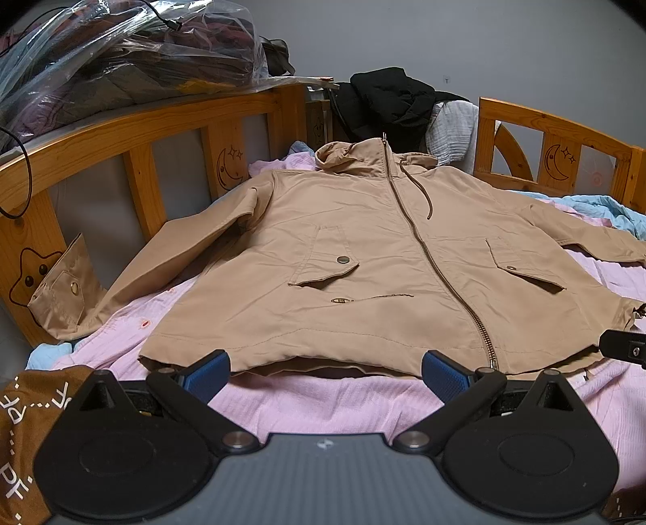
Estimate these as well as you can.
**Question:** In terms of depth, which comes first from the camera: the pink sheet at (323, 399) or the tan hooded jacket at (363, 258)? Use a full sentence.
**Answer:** Of the pink sheet at (323, 399) and the tan hooded jacket at (363, 258), the lower depth value goes to the pink sheet.

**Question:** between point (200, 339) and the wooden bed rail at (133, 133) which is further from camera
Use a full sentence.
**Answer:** As for point (200, 339) and the wooden bed rail at (133, 133), the farther away is the wooden bed rail at (133, 133).

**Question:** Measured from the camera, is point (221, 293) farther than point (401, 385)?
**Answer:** Yes.

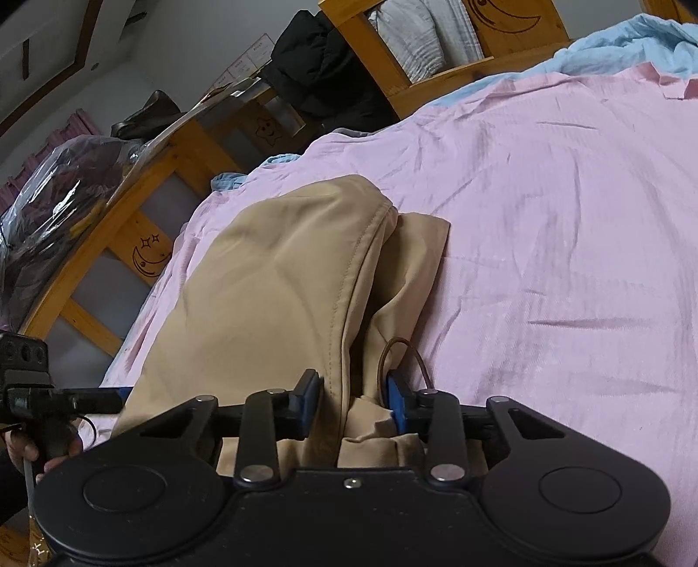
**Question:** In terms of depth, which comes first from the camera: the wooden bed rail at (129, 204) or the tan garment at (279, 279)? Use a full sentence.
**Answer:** Of the wooden bed rail at (129, 204) and the tan garment at (279, 279), the lower depth value goes to the tan garment.

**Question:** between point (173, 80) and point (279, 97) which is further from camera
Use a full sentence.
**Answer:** As for point (173, 80) and point (279, 97), the farther away is point (173, 80).

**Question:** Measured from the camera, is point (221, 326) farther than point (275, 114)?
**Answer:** No.

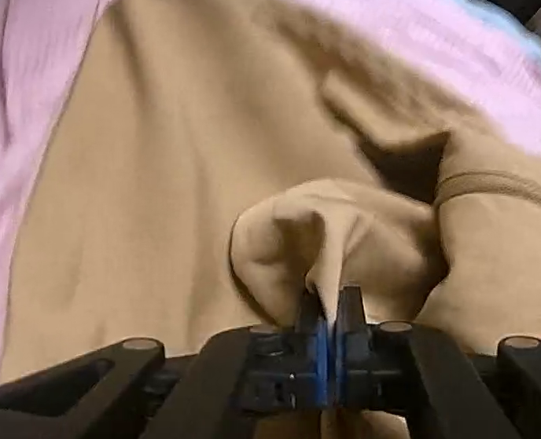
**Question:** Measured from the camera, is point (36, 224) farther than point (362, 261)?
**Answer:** No.

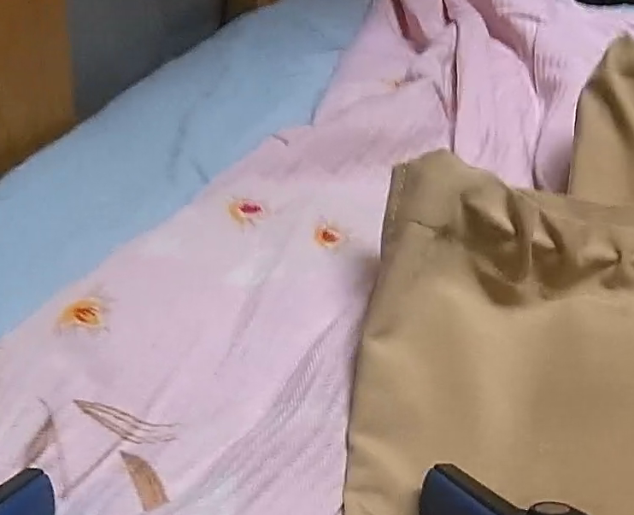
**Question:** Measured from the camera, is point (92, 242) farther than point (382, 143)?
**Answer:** No.

